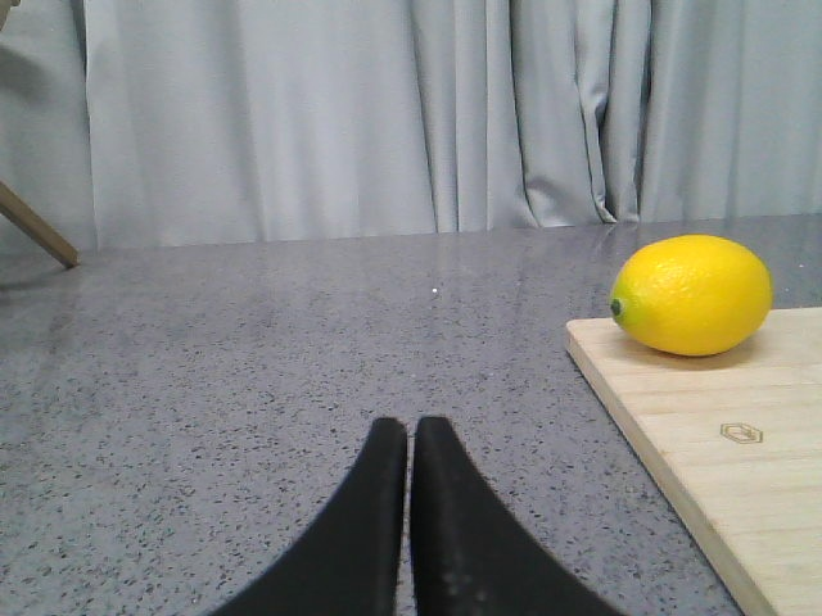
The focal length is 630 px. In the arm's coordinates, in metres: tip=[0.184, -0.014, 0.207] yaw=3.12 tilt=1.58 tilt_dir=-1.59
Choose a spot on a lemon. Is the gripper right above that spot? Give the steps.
Lemon: pixel (691, 295)
Going straight down, the gripper lands: below the picture
Gap right in the picture ≈ 0.139 m
Gap up in the picture ≈ 0.193 m
Picture right, in the arm's axes = (cos(yaw), sin(yaw)) = (cos(3.12), sin(3.12)) = (-1.000, 0.022)
Picture up, in the arm's axes = (-sin(yaw), cos(yaw)) = (-0.022, -1.000)
Move = gap right × picture right + gap up × picture up = 0.139 × (-1.000, 0.022) + 0.193 × (-0.022, -1.000) = (-0.143, -0.190) m
Goal = tip + move = (0.184, -0.014) + (-0.143, -0.190) = (0.041, -0.204) m
Distance to move = √((-0.143)² + (-0.190)²) = 0.238 m
Lined up (within 0.02 m)? 0.238 ≥ 0.02, so no
